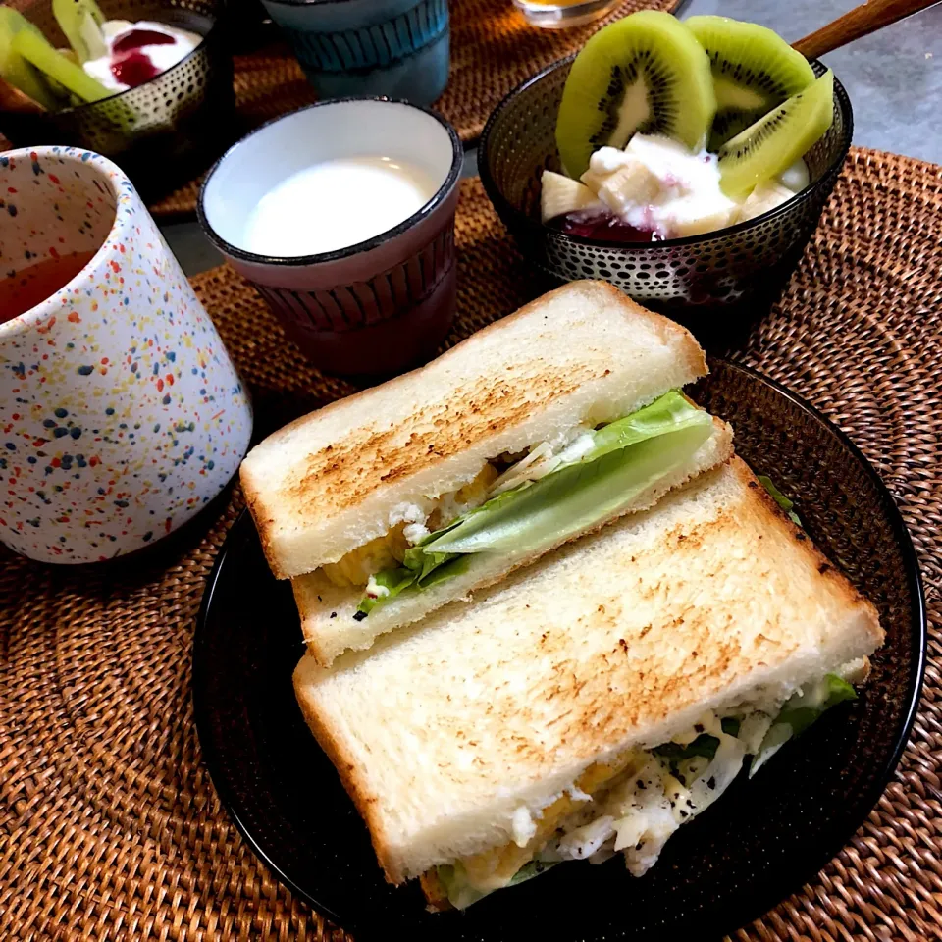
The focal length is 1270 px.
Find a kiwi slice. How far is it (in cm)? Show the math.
Position in the image: (635, 88)
Edge pixels: (556, 137), (702, 47)
Span in the image = √((702 − 556)² + (137 − 47)²) = 172 px
True span ≈ 5.0 cm
Distance from the camera = focal length × true span ÷ span in the image = 1270 × 5.0 ÷ 172 = 36.9 cm
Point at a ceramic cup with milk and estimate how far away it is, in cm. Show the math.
Position in the image: (345, 228)
Edge pixels: (294, 112), (404, 367)
Span in the image = √((404 − 294)² + (367 − 112)²) = 278 px
True span ≈ 8.3 cm
Distance from the camera = focal length × true span ÷ span in the image = 1270 × 8.3 ÷ 278 = 37.9 cm
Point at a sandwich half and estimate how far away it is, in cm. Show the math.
Position in the image: (594, 693)
Edge pixels: (358, 801), (839, 575)
Span in the image = √((839 − 358)² + (801 − 575)²) = 531 px
True span ≈ 12.4 cm
Distance from the camera = focal length × true span ÷ span in the image = 1270 × 12.4 ÷ 531 = 29.7 cm
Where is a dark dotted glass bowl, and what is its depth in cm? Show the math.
Position in the image: (667, 262)
Edge pixels: (482, 174), (800, 253)
Span in the image = √((800 − 482)² + (253 − 174)²) = 328 px
True span ≈ 9.3 cm
Distance from the camera = focal length × true span ÷ span in the image = 1270 × 9.3 ÷ 328 = 36.0 cm
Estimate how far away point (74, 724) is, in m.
0.335
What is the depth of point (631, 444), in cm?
32.4
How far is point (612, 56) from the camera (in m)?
0.375
